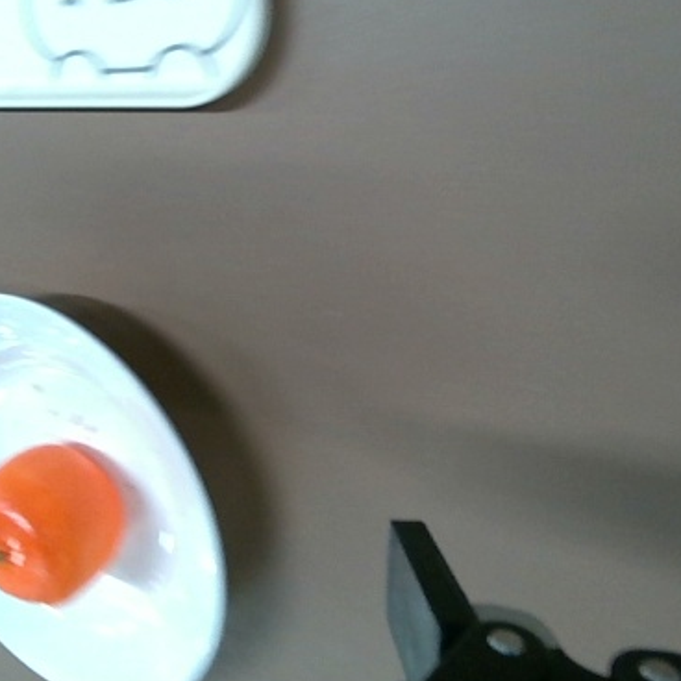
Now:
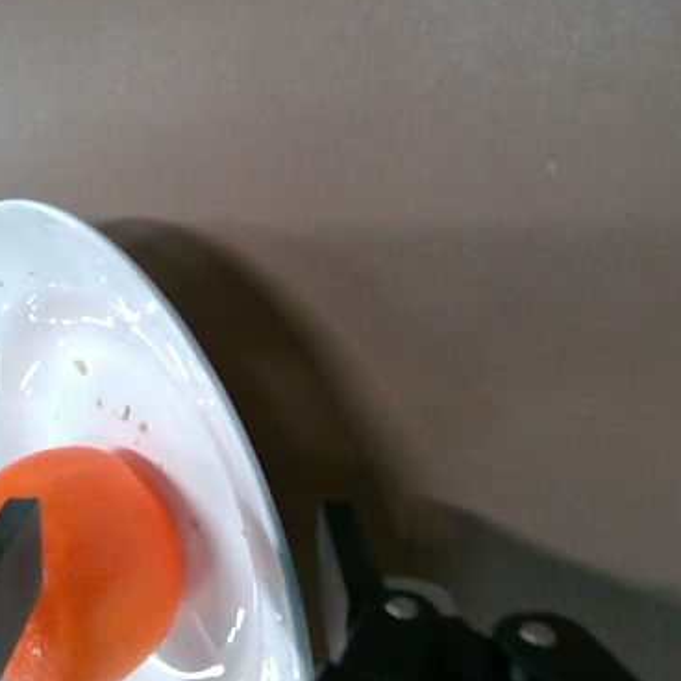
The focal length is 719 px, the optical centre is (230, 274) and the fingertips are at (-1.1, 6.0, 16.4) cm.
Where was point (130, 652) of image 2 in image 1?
[97, 566]
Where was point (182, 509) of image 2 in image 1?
[120, 478]
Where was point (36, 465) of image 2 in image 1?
[26, 461]
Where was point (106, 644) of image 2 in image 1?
[84, 563]
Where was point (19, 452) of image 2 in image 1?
out of view
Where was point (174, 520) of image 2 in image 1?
[115, 485]
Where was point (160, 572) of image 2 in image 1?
[110, 518]
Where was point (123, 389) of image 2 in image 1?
[72, 403]
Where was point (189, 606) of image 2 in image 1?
[129, 535]
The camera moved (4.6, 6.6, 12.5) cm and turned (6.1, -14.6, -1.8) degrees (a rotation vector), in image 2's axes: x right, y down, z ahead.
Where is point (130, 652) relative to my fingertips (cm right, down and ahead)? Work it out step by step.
Same point in image 1: (97, 566)
Lens distortion: small
Without the rotation = (97, 566) rotated by (-6.1, 14.6, 1.8) degrees = (269, 652)
Parallax in x = 269 − 130 = 139 px
Pixels from centre = 269 − 230 = 39 px
Depth = (focal length × move right − pixels from centre × move ahead) ÷ parallax = (719 × 4.6 − 39 × 12.5) ÷ 139 = (3307.4 − 487.5) ÷ 139 = 2819.9 ÷ 139 = 20.3 cm
Right of the camera = (x − centre x) × depth ÷ focal length = (130 − 230) × 20.3 ÷ 719 = -2.8 cm
Down from the camera = (y − centre y) × depth ÷ focal length = (652 − 274) × 20.3 ÷ 719 = 10.7 cm
Offset = (right, down, depth) − fingertips = (-2.8, 10.7, 20.3) − (-1.1, 6.0, 16.4) = (-1.7, 4.7, 3.9) cm
If I closed now, would that point be between the fingertips? no
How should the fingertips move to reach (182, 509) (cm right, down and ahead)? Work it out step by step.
Same point in image 1: (120, 478)
Lens distortion: small
Without the rotation = (120, 478) rotated by (-6.1, 14.6, 1.8) degrees = (296, 561)
Parallax in x = 296 − 182 = 114 px
Pixels from centre = 296 − 230 = 66 px
Depth = (focal length × move right − pixels from centre × move ahead) ÷ parallax = (719 × 4.6 − 66 × 12.5) ÷ 114 = (3307.4 − 825) ÷ 114 = 2482.4 ÷ 114 = 21.8 cm
Right of the camera = (x − centre x) × depth ÷ focal length = (182 − 230) × 21.8 ÷ 719 = -1.5 cm
Down from the camera = (y − centre y) × depth ÷ focal length = (509 − 274) × 21.8 ÷ 719 = 7.1 cm
Offset = (right, down, depth) − fingertips = (-1.5, 7.1, 21.8) − (-1.1, 6.0, 16.4) = (-0.4, 1.1, 5.4) cm
If I closed now, would that point be between the fingertips? no
